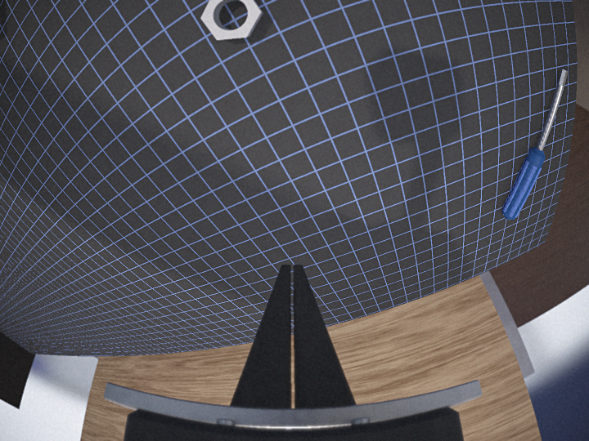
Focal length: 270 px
(1) Figure out whether the surface at [221, 320] or the nut seen at [216, 24] is nearer the camera. Tell me briefly.
Solution: The closer one is the nut seen at [216, 24].
(2) Check whether the distance from the camera to the surface at [429, 137] exceeds 20 centimetres. (yes/no)
Solution: No
(3) Need the farther of the screwdriver seen at [532, 160] and the surface at [196, 36] from the camera. Tell me briefly.
Solution: The more distant is the screwdriver seen at [532, 160].
(4) How far away does the surface at [155, 338] sit from the point where this was shot? Tell me briefly.
Solution: Looks like 27.0 centimetres.
(5) Please tell me the depth of the surface at [283, 107] as seen from the camera. Tell me briefly.
Solution: Roughly 11.0 centimetres.
(6) Please identify which of the surface at [348, 171] and the surface at [212, 9] is nearest the camera. Tell me briefly.
Solution: The surface at [212, 9].
(7) Find the distance between the surface at [212, 9] and the screwdriver seen at [532, 160]. Tell me briefly.
Solution: Around 18.5 centimetres.
